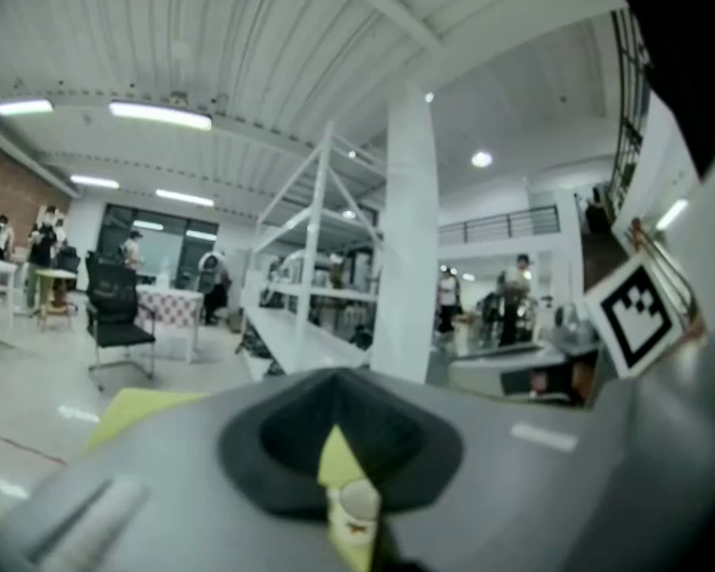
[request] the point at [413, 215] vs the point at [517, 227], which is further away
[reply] The point at [517, 227].
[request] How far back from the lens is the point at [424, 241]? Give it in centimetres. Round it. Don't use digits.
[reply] One hundred seven centimetres.
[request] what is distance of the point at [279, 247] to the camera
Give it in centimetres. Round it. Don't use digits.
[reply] Two hundred three centimetres.
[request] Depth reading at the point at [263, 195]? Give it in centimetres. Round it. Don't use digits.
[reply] Three hundred seventy-one centimetres.
